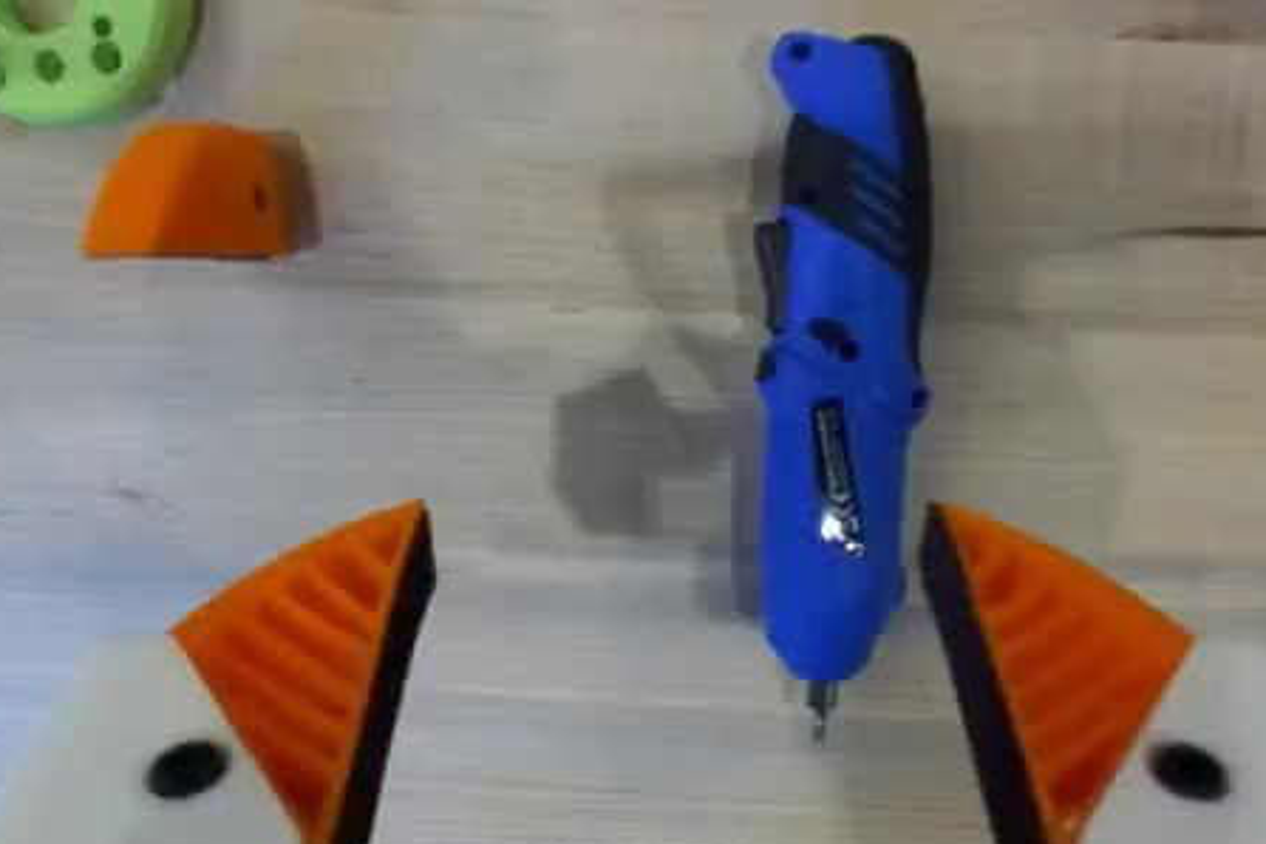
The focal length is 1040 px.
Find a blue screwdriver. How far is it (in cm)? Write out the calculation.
Pixel: (848, 236)
Edges: (760, 385), (924, 385)
Span in the image = 924 - 760 = 164 px
Physical span ≈ 5.1 cm
Distance from the camera = focal length * physical span / span in the image = 1040 * 5.1 / 164 = 32.3 cm
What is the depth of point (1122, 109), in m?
0.334
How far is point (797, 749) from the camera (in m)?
0.389
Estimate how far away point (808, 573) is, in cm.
32.9
